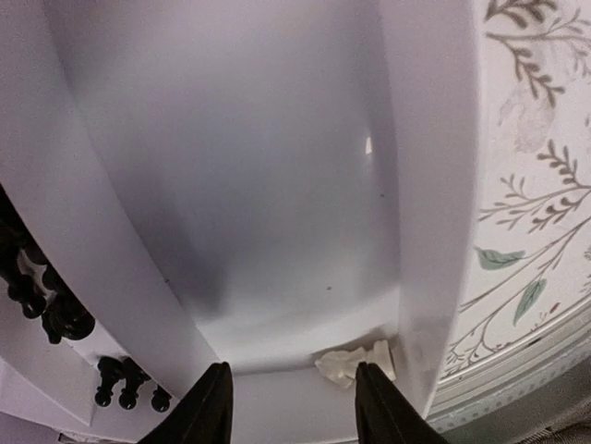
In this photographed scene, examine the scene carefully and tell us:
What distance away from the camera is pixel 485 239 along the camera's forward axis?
0.313 feet

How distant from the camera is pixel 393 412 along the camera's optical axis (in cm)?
6.4

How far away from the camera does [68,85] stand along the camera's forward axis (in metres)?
0.060

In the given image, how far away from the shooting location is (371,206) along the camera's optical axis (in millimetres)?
85

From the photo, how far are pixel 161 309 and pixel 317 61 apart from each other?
8.3cm

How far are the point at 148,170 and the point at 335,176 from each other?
4.9 centimetres

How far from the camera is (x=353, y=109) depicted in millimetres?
70

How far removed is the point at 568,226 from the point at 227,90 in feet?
0.440

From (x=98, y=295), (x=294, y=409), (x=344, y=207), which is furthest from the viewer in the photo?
(x=294, y=409)

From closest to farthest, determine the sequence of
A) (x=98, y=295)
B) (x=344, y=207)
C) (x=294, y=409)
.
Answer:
(x=98, y=295) → (x=344, y=207) → (x=294, y=409)

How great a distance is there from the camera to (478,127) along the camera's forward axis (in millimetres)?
36

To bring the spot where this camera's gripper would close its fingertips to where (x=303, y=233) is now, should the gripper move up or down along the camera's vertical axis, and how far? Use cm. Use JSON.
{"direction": "up", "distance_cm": 4.7}

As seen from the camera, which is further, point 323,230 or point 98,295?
point 323,230

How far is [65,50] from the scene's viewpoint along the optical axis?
0.056 m

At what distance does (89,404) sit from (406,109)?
18.6 centimetres

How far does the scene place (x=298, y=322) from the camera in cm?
11.1

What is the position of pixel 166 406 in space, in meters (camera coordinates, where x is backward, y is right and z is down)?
(-0.111, -0.054, 0.081)

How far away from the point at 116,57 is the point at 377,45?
60mm

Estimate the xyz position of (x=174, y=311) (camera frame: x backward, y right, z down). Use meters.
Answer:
(-0.099, -0.040, 0.032)

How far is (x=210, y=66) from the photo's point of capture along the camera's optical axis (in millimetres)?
63

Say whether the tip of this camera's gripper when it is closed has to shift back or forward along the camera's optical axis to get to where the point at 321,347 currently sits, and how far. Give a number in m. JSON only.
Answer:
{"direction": "forward", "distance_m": 0.027}

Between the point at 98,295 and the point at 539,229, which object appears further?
the point at 539,229

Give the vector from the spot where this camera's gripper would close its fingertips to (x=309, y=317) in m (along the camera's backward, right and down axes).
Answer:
(-0.016, 0.006, -0.016)

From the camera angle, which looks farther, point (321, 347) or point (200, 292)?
point (321, 347)

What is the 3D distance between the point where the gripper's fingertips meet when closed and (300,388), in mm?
36

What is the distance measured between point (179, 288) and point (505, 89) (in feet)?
0.382

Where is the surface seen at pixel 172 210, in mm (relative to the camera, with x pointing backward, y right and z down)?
(-83, -33, -2)
